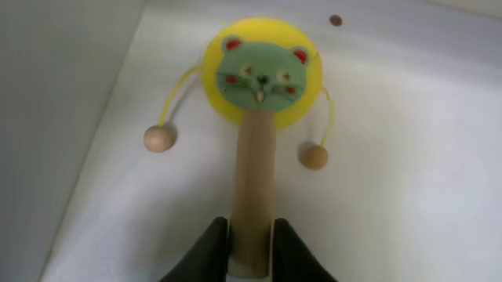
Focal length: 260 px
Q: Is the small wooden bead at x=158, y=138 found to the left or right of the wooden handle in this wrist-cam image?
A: left
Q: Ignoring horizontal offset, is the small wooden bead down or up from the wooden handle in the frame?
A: up
